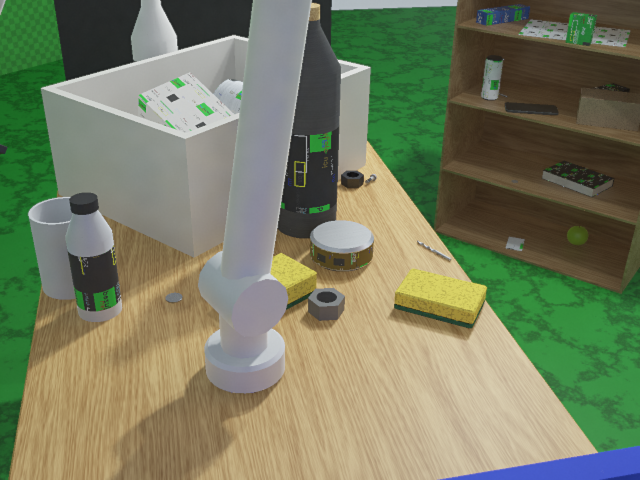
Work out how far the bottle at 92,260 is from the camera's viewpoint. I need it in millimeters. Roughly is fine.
841
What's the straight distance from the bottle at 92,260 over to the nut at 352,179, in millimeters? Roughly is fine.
485
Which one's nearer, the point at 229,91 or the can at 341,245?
can at 341,245
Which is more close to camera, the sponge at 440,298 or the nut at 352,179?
sponge
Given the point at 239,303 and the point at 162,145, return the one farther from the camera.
point at 162,145
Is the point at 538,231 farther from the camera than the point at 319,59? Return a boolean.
True
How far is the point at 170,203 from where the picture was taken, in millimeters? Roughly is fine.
998
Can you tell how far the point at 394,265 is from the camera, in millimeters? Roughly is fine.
1003
